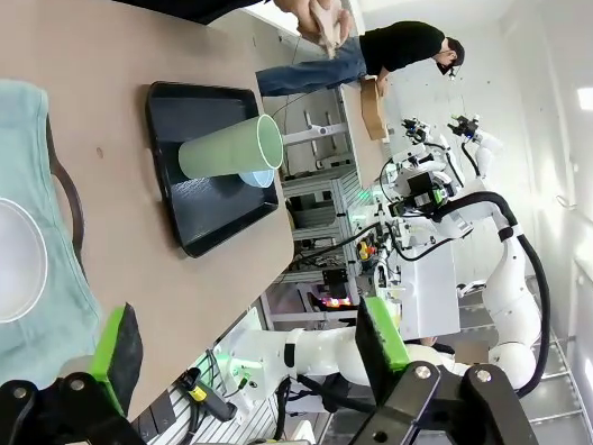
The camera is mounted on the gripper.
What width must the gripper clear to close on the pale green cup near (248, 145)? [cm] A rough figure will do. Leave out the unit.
7
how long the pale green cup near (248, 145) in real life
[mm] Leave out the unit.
171
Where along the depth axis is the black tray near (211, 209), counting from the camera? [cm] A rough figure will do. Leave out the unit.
74
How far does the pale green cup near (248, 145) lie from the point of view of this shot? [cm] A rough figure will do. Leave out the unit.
60
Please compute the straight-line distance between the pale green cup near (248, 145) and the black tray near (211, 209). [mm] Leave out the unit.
194
